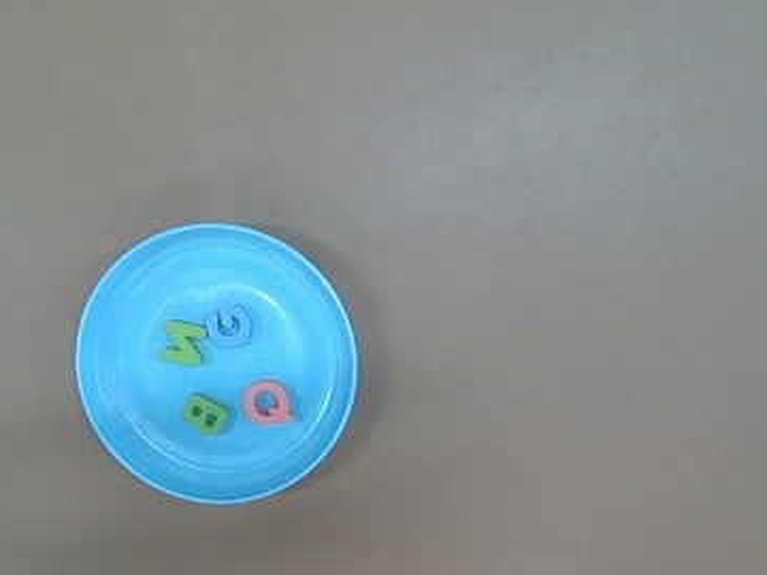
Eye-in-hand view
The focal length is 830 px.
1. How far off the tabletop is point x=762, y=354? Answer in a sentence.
Its height is 0.0 cm.
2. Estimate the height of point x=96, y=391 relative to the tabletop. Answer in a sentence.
Its height is 2.2 cm.
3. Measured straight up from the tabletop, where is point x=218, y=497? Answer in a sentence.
Its height is 2.3 cm.
